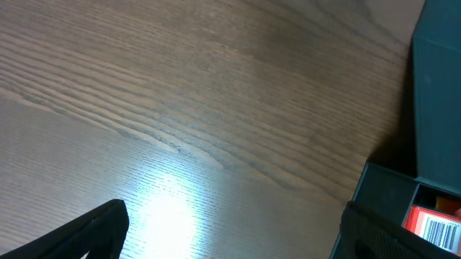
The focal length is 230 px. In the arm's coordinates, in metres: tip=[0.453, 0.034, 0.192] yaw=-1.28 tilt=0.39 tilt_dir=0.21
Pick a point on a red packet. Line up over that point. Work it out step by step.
Red packet: pixel (433, 225)
Going straight down, the gripper lands at: (225, 146)
Error right in the image: about 0.206 m
Error up in the image: about -0.068 m
Image right, in the arm's axes = (cos(yaw), sin(yaw)) = (cos(-1.28), sin(-1.28)) = (0.287, -0.958)
Image up, in the arm's axes = (-sin(yaw), cos(yaw)) = (0.958, 0.287)
Move = error right * image right + error up * image up = 0.206 * (0.287, -0.958) + (-0.068) * (0.958, 0.287) = (-0.006, -0.217) m
Goal = tip + move = (0.453, 0.034) + (-0.006, -0.217) = (0.447, -0.183) m
Distance to move = sqrt((-0.006)^2 + (-0.217)^2) = 0.217 m
Lined up before the move (within 0.02 m)? 0.217 >= 0.02, so no
